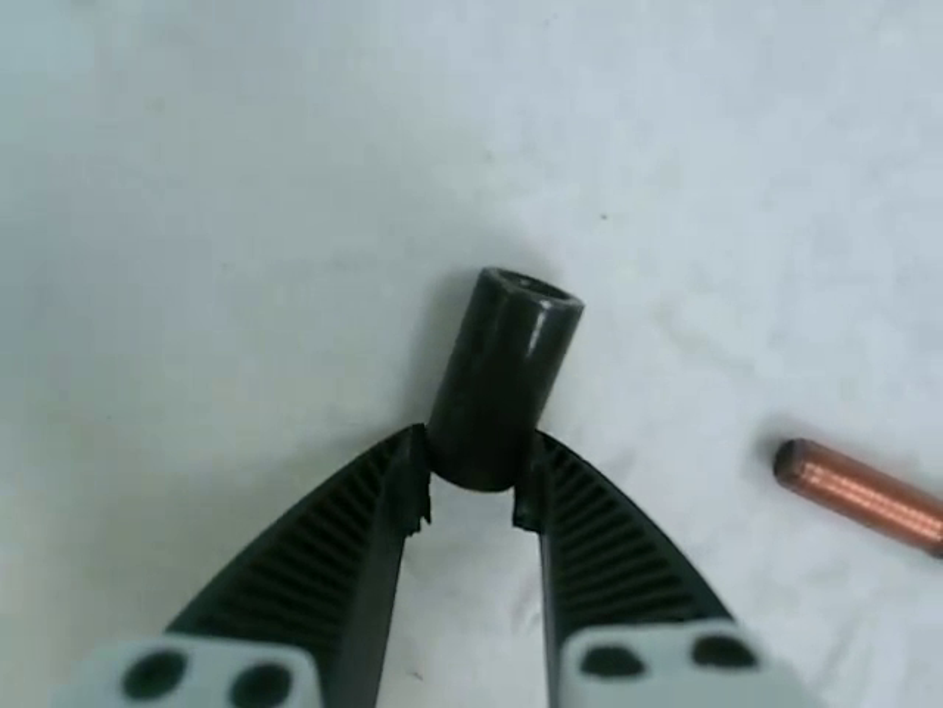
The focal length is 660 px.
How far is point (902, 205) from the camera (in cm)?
12.6
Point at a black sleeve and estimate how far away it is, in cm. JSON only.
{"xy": [504, 376], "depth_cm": 11.8}
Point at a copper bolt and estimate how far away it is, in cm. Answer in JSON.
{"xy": [862, 497], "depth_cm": 12.9}
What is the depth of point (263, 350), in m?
0.136
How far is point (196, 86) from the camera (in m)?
0.124
